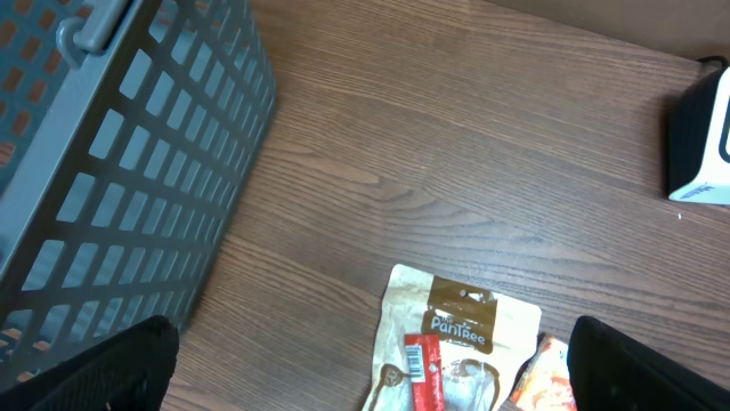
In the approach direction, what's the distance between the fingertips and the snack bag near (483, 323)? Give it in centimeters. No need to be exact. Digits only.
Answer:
21
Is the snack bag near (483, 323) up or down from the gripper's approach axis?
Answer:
down
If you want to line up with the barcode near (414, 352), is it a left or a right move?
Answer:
right
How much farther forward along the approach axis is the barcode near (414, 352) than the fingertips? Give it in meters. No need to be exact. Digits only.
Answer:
0.19
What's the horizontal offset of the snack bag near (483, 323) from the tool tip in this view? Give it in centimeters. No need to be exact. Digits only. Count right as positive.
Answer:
+12
